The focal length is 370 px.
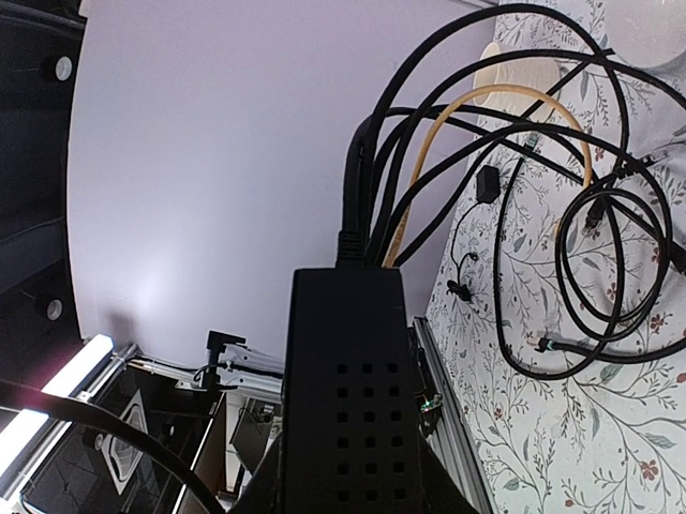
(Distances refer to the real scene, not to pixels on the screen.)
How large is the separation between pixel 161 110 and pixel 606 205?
0.815 m

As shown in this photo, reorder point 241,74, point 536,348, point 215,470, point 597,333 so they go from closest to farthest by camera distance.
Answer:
point 597,333, point 536,348, point 241,74, point 215,470

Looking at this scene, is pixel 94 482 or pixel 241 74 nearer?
pixel 241 74

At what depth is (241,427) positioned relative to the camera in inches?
40.73

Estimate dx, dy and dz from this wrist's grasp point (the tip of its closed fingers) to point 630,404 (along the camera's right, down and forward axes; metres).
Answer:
(0.210, 0.058, 0.103)

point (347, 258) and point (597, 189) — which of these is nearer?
point (347, 258)

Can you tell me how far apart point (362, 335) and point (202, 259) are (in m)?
0.808

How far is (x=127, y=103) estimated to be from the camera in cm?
68.5

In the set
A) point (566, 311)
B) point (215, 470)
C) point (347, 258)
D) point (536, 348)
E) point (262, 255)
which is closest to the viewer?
point (347, 258)

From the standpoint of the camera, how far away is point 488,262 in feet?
1.684

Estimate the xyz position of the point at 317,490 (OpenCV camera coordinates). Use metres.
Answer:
(-0.006, 0.049, 0.065)

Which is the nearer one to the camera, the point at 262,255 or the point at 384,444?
the point at 384,444

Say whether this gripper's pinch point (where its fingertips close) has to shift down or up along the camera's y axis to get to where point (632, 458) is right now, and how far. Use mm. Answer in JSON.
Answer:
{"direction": "down", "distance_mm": 94}

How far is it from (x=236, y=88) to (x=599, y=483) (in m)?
0.830

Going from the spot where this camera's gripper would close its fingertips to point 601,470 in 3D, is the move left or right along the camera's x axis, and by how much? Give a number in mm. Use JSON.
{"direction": "right", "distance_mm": 199}

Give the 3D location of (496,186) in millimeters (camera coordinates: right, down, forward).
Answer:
(230, -103, 512)

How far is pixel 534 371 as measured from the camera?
34.0 centimetres

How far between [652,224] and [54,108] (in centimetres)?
349.2

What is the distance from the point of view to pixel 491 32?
629 millimetres

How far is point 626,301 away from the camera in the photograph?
0.749 ft

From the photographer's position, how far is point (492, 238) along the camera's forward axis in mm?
514

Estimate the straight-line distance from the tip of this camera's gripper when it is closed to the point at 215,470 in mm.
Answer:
6020

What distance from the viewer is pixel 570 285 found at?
31.0cm

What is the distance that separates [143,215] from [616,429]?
0.930 meters

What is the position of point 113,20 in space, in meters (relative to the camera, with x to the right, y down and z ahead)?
(-0.541, -0.548, 0.610)

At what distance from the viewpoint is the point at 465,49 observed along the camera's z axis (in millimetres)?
648

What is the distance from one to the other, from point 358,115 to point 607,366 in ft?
2.053
